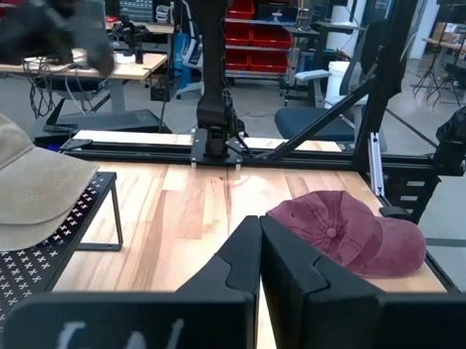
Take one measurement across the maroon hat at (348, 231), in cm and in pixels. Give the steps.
Physical size: about 24.2 cm
Endpoints: (284, 201), (420, 265)
Apparent size = sqrt((420 - 284)^2 + (265 - 201)^2) = 150 px
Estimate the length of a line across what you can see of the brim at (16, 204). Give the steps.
Physical size: about 6.1 cm
Endpoints: (0, 170), (26, 224)
Apparent size = sqrt((26 - 0)^2 + (224 - 170)^2) = 60 px
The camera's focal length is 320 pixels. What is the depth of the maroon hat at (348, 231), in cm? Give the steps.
Distance = focal length * physical size / apparent size = 320 * 24.2 / 150 = 51.6 cm
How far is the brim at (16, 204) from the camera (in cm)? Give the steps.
Distance = focal length * physical size / apparent size = 320 * 6.1 / 60 = 32.5 cm
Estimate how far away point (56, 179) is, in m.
0.331
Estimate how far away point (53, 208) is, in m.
0.319
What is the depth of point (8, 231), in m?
0.307
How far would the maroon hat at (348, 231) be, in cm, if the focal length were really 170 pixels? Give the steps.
Distance = focal length * physical size / apparent size = 170 * 24.2 / 150 = 27.4 cm
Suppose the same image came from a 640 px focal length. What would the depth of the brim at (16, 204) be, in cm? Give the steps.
Distance = focal length * physical size / apparent size = 640 * 6.1 / 60 = 65.1 cm
